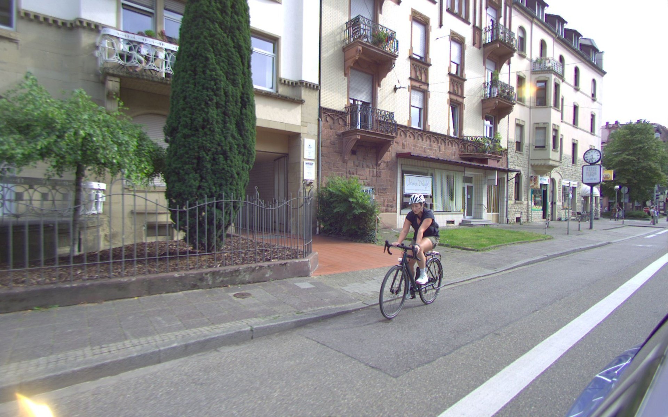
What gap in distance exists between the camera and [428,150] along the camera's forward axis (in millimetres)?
18563

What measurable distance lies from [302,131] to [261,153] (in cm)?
226

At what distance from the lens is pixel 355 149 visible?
50.8 feet

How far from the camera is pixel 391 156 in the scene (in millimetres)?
16845

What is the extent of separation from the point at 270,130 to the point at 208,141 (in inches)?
304

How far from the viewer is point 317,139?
1407 cm

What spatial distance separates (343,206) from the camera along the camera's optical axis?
11.6 meters

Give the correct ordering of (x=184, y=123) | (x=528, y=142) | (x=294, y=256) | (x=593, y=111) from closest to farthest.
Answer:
(x=184, y=123) → (x=294, y=256) → (x=528, y=142) → (x=593, y=111)

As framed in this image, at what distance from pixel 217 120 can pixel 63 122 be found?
2.18 m

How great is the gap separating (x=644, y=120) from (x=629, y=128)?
2.85 m

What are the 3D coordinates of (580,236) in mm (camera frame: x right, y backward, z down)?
(11766, -16177, 1456)

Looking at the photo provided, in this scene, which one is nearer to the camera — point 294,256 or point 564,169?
point 294,256

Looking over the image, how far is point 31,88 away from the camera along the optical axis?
15.7ft

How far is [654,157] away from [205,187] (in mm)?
62106

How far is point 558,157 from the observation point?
1043 inches

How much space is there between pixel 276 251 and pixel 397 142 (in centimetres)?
1145

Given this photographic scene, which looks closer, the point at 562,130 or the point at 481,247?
the point at 481,247

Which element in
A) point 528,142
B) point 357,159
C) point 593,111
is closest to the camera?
point 357,159

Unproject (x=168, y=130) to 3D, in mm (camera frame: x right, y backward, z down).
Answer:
(-2857, -6115, -1264)

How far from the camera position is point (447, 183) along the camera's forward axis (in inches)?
777

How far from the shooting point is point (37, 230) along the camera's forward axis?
269 inches

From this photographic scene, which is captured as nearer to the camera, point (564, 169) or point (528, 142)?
point (528, 142)

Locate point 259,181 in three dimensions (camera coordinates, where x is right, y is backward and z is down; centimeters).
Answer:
(-352, -1742, -111)
